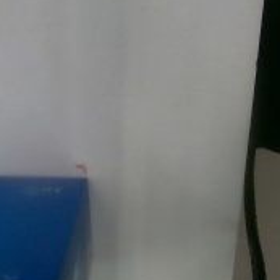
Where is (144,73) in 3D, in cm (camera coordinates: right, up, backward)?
(0.2, 5.5, -29.9)

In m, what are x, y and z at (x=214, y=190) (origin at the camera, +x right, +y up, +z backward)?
(0.066, -0.046, -0.334)

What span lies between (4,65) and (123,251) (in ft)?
0.697

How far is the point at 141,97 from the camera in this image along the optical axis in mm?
305

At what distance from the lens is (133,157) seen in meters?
0.321

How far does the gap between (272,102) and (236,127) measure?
0.122m

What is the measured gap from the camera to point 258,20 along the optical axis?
0.291 meters

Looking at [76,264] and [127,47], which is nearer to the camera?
[76,264]

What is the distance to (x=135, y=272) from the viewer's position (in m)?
0.360

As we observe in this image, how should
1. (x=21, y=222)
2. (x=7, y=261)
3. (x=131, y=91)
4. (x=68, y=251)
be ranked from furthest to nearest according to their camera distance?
(x=131, y=91), (x=21, y=222), (x=68, y=251), (x=7, y=261)

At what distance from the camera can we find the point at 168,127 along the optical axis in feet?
1.031

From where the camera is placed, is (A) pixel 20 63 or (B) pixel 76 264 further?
(A) pixel 20 63

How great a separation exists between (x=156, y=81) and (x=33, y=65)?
0.105 meters

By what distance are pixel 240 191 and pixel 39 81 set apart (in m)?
0.206

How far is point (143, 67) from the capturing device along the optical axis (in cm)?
29.8

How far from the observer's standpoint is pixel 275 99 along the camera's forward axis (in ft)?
1.362

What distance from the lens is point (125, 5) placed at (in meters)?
0.283
